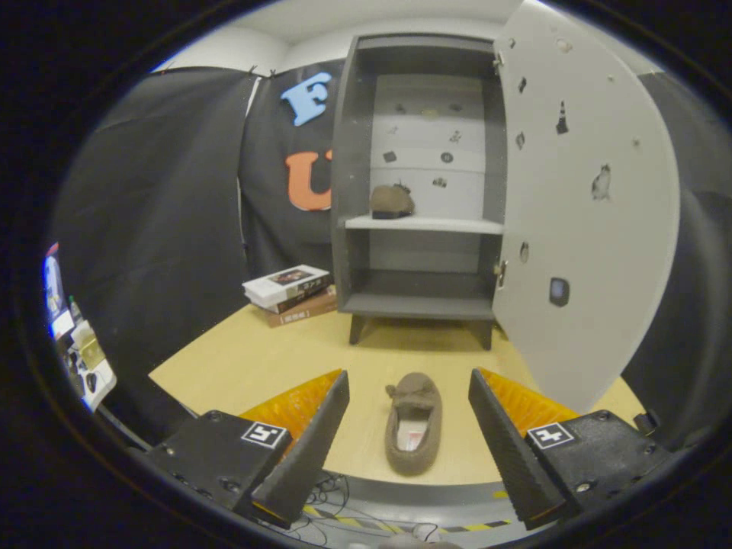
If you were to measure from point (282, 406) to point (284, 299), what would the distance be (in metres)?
0.652

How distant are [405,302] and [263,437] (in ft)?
1.772

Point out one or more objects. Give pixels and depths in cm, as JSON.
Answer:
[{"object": "dark bottom shelf", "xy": [417, 305], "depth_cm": 56.4}, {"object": "table", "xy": [239, 366], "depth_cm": 49.4}]

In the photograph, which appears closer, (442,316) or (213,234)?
(442,316)

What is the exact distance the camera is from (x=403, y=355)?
559 mm

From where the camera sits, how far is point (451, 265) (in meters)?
0.755

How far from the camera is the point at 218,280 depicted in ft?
3.236

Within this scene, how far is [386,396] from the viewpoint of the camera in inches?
16.27

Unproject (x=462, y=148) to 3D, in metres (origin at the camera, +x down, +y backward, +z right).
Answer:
(-0.444, -0.607, 0.273)

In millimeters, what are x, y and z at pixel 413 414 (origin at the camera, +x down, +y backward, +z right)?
(238, -303, 61)

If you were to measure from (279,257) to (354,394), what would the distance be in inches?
33.41

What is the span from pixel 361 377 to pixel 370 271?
1.325 ft

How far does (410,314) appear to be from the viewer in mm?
538

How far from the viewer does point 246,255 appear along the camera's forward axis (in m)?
1.133

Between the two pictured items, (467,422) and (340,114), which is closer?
(467,422)

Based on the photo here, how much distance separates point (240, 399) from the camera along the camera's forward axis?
377mm

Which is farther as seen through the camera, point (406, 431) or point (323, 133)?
point (323, 133)

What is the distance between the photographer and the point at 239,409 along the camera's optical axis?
0.349 metres
